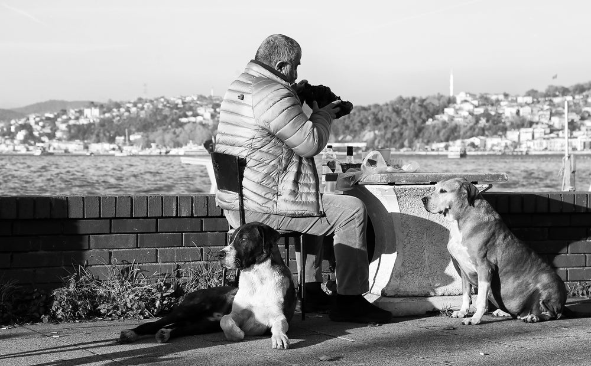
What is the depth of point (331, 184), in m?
6.090
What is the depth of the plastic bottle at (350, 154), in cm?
629.7
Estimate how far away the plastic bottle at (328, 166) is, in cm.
610.2
